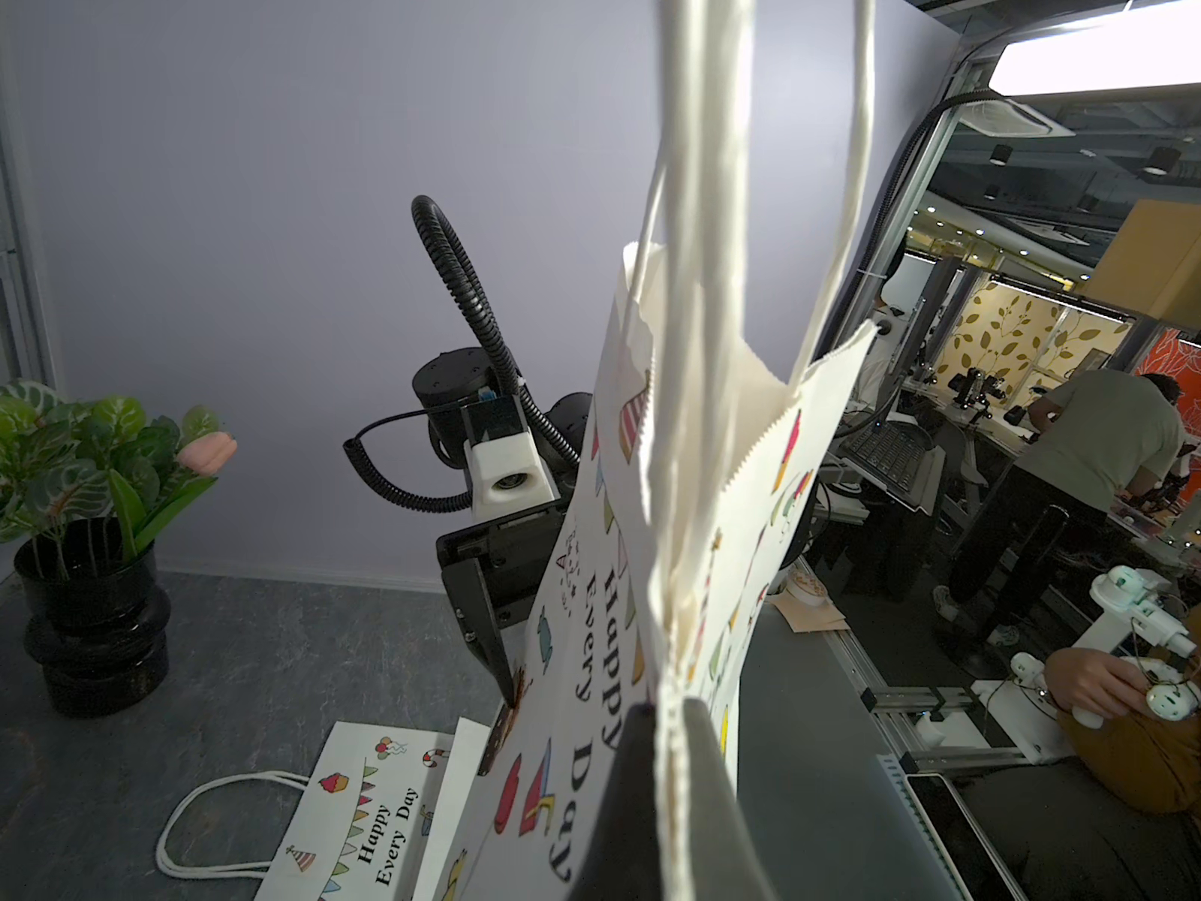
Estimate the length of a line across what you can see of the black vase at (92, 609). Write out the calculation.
Real span ≈ 19.2 cm
Opposite edges: (67, 529), (123, 708)
Span in pixels = √((123 - 67)² + (708 - 529)²) = 188 px
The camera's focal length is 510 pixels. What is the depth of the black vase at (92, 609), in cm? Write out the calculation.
Depth = focal length · real span / span in pixels = 510 · 19.2 / 188 = 52.1 cm
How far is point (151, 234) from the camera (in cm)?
56.0
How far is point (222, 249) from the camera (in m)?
0.580
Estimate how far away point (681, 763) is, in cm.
7.6
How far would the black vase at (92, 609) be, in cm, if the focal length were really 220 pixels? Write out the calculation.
Depth = focal length · real span / span in pixels = 220 · 19.2 / 188 = 22.5 cm
